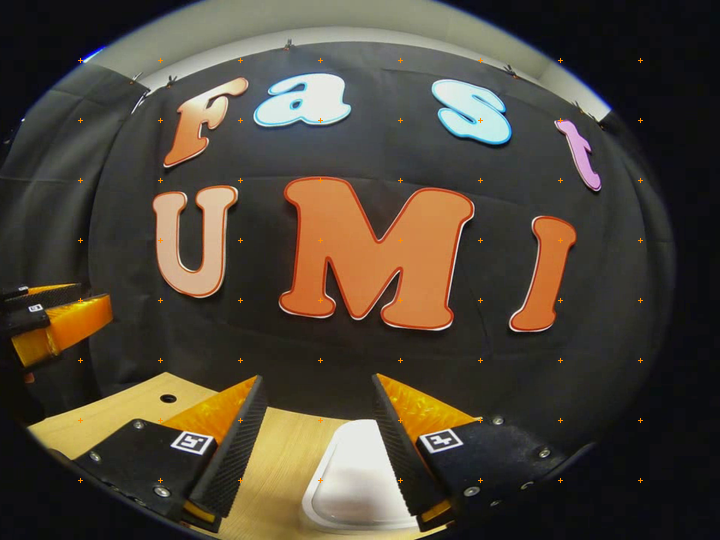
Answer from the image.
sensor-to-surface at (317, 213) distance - 0.42 m
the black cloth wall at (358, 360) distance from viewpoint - 0.48 m
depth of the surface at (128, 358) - 0.42 m
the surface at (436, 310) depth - 0.44 m
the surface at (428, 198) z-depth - 0.41 m
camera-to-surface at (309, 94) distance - 0.38 m
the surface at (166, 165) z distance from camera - 0.42 m
